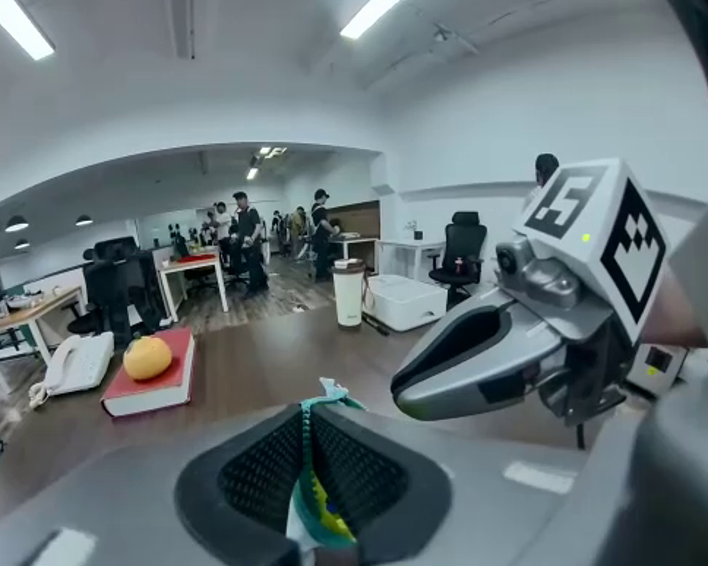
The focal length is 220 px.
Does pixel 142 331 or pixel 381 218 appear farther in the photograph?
pixel 381 218

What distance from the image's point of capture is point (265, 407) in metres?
0.32

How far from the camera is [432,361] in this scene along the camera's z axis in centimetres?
16.2

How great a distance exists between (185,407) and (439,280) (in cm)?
260.9

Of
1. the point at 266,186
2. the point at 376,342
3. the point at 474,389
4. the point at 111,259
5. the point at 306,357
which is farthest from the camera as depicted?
the point at 266,186

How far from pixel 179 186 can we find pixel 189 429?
6130 mm

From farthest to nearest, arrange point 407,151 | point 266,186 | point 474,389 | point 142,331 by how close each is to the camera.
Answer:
point 266,186, point 407,151, point 142,331, point 474,389

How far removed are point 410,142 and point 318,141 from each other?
4.417 feet

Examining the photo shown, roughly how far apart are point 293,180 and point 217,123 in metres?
3.71

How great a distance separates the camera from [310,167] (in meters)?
5.28

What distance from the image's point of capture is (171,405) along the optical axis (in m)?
0.28

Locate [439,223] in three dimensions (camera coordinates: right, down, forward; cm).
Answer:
(121.5, -84.3, 307.6)

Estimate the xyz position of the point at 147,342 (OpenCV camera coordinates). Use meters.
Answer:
(-0.392, 0.112, 0.297)

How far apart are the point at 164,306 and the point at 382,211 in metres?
3.64

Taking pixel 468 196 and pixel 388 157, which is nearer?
pixel 468 196

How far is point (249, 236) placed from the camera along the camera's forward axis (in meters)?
3.06

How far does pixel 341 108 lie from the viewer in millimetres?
2797

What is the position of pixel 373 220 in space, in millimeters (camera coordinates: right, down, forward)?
(377, -1153, 4045)

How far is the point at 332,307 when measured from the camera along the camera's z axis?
778mm

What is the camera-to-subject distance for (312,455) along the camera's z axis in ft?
0.30

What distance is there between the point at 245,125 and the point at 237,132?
135mm

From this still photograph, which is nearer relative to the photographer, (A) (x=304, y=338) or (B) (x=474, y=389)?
(B) (x=474, y=389)

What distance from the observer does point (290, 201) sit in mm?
5645
